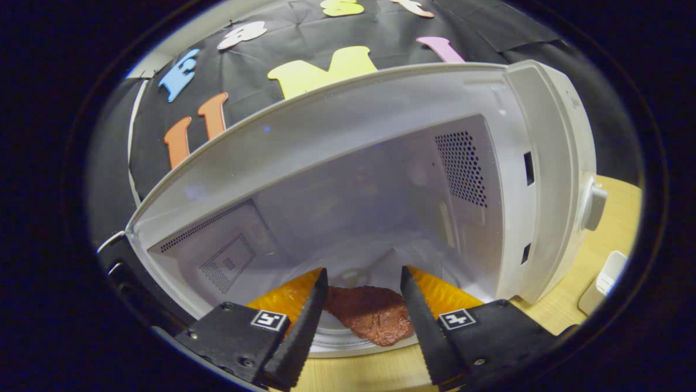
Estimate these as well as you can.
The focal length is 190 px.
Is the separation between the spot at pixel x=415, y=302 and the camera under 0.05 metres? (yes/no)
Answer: No
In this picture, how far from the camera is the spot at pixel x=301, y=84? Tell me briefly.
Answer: About 0.467 metres.
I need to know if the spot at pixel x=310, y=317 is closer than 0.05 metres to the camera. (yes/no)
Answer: No
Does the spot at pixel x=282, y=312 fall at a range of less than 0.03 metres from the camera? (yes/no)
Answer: No
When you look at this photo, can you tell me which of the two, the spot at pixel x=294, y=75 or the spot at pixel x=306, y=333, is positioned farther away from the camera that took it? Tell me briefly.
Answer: The spot at pixel x=294, y=75 is deeper.
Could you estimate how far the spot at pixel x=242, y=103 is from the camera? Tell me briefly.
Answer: Depth: 0.452 metres.
